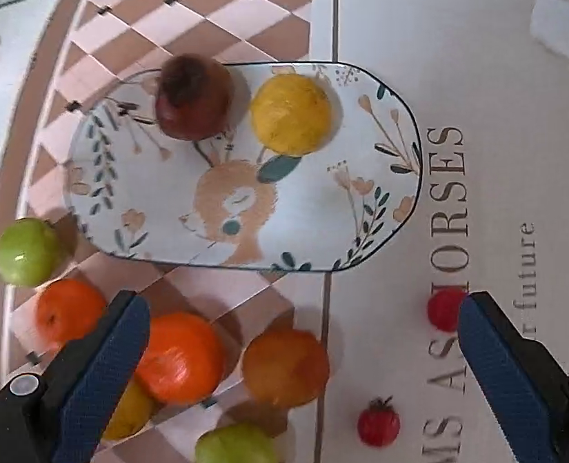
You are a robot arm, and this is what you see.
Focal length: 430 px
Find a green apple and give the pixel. <26, 252>
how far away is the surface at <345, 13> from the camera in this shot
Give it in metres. 0.35 m
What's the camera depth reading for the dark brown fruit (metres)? 0.27 m
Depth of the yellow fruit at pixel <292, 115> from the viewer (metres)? 0.27 m
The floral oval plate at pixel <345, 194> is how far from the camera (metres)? 0.30 m
